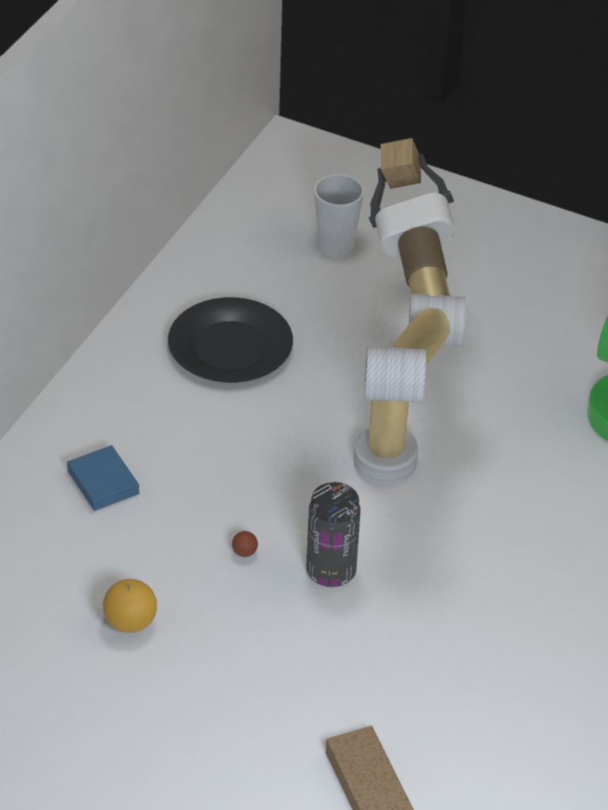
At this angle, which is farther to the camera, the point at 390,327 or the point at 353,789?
the point at 390,327

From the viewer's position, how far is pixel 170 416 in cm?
298.1

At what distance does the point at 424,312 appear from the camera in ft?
9.144

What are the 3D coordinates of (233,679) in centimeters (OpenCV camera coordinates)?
(-8.6, 33.3, 266.5)

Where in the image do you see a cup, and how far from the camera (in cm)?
[337, 214], 314.5 cm

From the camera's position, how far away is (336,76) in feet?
16.719

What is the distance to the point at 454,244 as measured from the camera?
10.673 feet

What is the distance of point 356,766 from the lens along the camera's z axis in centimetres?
254.3

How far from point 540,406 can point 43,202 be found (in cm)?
73.4

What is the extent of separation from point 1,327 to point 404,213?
0.550 metres

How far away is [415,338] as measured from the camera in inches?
106.40

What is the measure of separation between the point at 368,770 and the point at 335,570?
0.298 metres

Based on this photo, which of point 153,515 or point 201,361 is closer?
point 153,515

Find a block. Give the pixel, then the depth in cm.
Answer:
(400, 164), 296.3 cm

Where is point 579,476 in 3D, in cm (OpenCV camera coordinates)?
(36.6, 9.5, 292.3)

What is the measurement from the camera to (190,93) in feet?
10.260

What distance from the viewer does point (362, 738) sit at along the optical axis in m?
2.572

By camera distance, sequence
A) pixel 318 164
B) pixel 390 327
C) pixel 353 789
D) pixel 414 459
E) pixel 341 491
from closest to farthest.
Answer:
1. pixel 353 789
2. pixel 341 491
3. pixel 414 459
4. pixel 390 327
5. pixel 318 164

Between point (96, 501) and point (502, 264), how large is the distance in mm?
752
